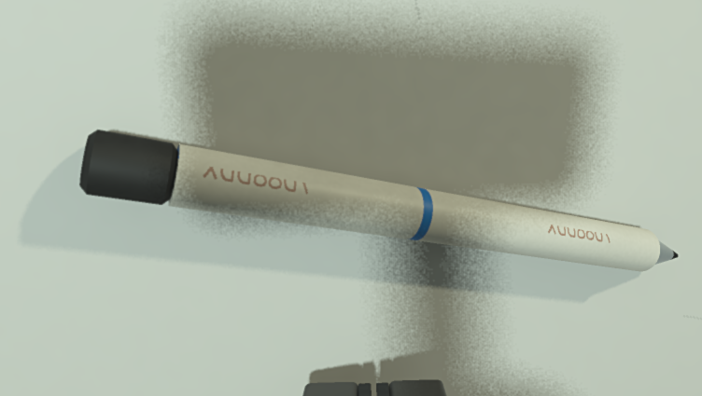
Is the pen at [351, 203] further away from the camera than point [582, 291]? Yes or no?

no

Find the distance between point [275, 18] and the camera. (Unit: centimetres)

8.4 centimetres

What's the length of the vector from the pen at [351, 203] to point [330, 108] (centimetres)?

1.6 centimetres

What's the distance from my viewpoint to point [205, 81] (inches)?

3.3 inches

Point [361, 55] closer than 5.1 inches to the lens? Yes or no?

yes

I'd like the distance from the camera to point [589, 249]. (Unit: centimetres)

10.7 centimetres

